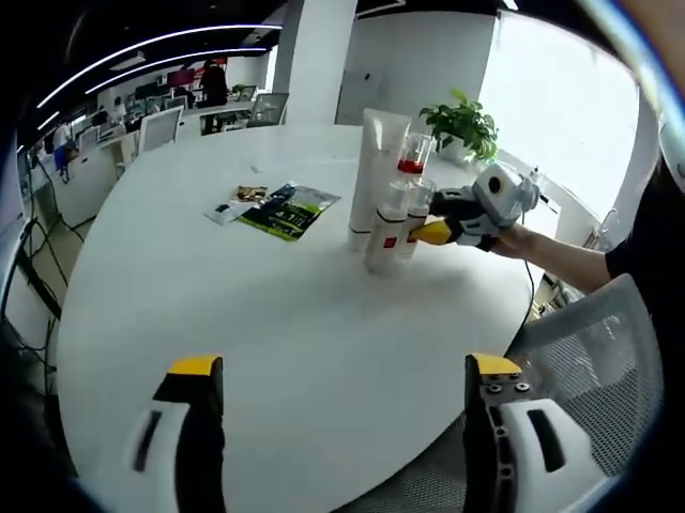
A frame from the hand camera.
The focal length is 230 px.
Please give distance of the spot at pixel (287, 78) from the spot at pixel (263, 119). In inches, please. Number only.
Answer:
35.8
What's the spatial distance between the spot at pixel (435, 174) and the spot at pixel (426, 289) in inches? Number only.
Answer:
21.0
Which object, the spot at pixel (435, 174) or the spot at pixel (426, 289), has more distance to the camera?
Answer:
spot at pixel (435, 174)
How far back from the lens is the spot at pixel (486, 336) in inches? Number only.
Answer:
9.2
